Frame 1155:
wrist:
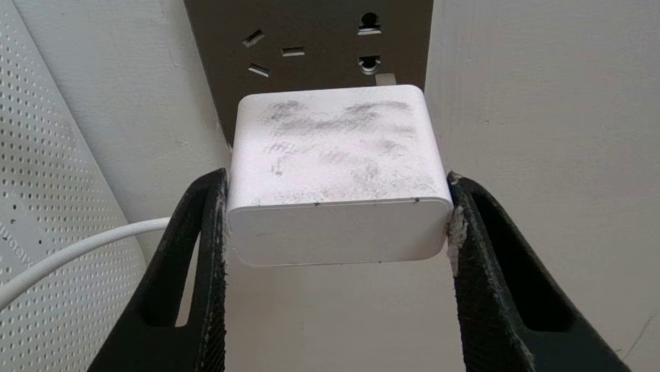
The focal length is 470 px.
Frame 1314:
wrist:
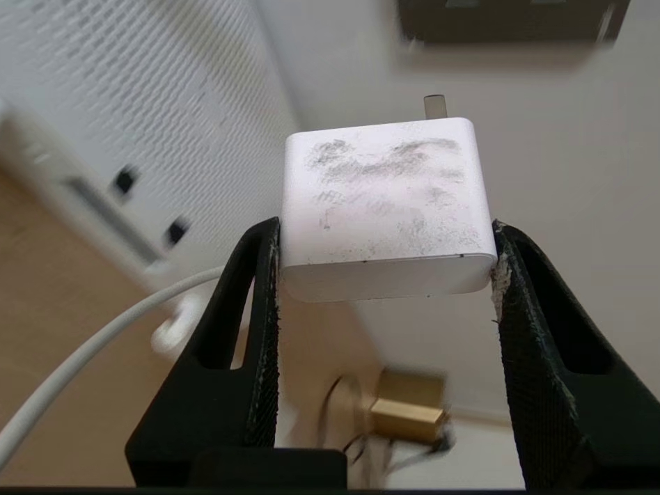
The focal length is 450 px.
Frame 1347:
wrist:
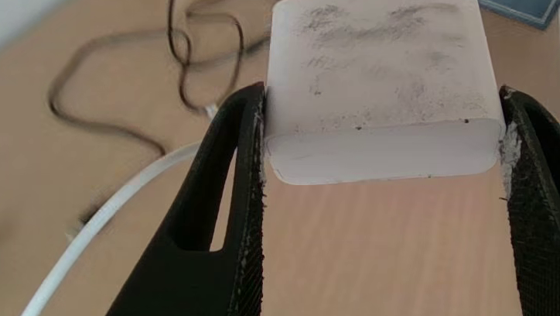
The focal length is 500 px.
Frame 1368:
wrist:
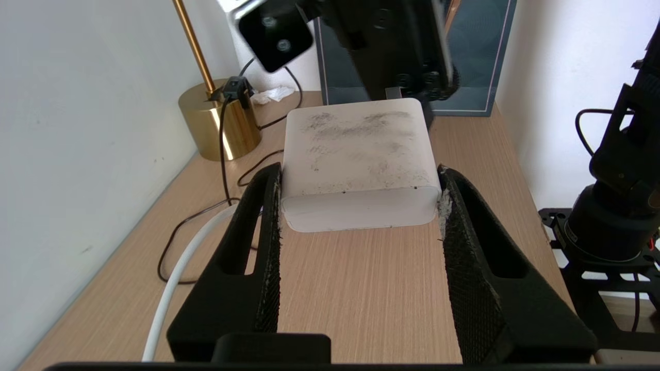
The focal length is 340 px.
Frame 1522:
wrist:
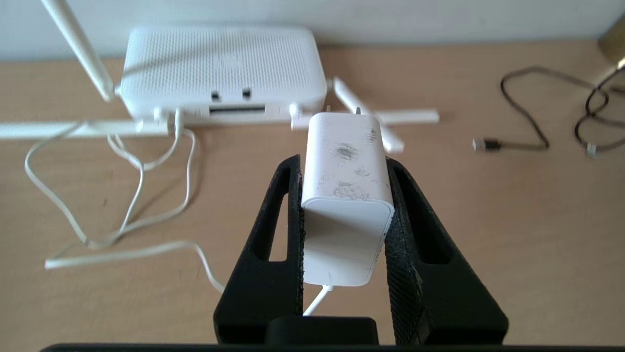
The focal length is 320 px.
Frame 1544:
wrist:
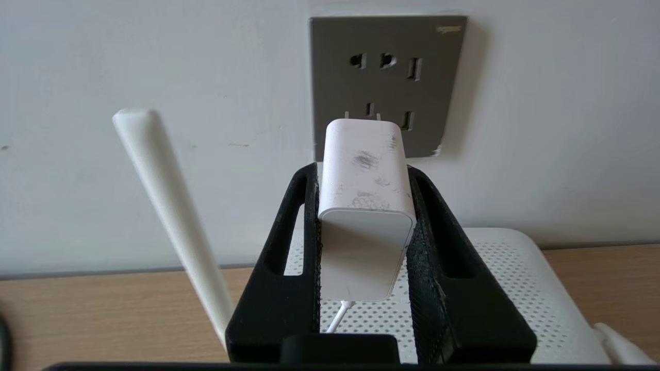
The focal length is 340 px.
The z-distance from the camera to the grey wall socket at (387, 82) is 19.4 cm.
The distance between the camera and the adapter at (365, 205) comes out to 9.3 cm.
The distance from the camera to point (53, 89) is 19.3 cm.
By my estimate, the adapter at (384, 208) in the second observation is 12.4 cm from the camera.
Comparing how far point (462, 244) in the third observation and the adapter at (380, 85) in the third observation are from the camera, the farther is point (462, 244) in the third observation.
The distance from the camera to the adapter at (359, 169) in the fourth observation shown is 12.3 cm.
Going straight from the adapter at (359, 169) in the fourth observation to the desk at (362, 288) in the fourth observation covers 29.6 cm.
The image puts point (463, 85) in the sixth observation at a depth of 20.7 cm.
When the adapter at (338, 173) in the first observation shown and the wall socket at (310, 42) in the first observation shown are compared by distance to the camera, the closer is the adapter.
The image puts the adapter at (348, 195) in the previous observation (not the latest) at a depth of 9.2 cm.
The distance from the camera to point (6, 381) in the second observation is 16.5 cm.
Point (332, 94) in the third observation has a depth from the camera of 12.4 cm.
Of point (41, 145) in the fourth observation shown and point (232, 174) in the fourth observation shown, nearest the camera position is point (41, 145) in the fourth observation shown.
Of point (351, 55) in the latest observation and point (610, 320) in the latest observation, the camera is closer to point (351, 55) in the latest observation.
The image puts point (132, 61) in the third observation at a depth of 55.7 cm.
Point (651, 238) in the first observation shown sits 27.7 cm from the camera.
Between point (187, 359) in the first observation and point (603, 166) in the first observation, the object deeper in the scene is point (603, 166) in the first observation.
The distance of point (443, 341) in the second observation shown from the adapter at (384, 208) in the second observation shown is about 51.5 cm.
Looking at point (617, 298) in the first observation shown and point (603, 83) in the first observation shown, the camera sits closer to point (603, 83) in the first observation shown.
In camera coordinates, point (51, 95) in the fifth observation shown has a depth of 33.2 cm.
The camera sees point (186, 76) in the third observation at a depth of 54.5 cm.
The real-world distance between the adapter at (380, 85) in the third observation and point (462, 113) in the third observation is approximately 2.1 cm.
